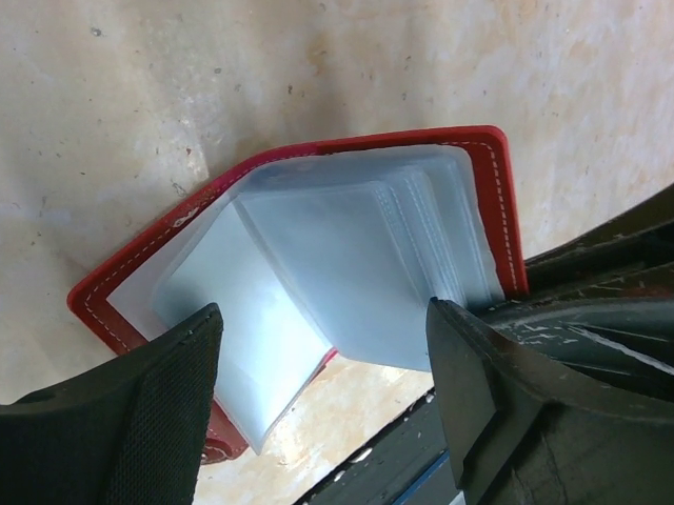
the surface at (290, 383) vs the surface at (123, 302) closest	the surface at (123, 302)
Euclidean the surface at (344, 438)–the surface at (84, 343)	153 mm
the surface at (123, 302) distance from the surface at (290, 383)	72 mm
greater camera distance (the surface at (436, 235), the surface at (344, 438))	the surface at (344, 438)
